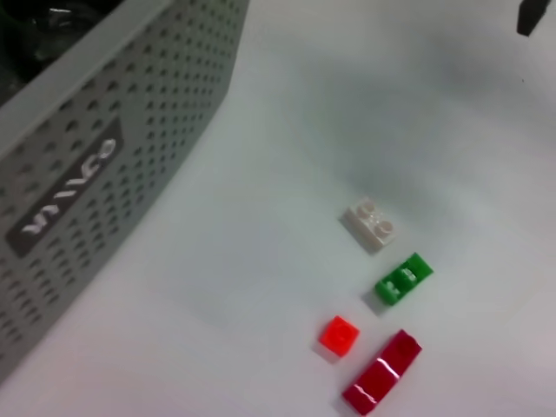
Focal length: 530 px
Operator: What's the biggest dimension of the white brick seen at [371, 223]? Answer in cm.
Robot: 3 cm.
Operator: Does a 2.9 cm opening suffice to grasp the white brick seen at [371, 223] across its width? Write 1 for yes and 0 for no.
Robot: 1
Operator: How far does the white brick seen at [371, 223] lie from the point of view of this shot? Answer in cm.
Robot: 32 cm.
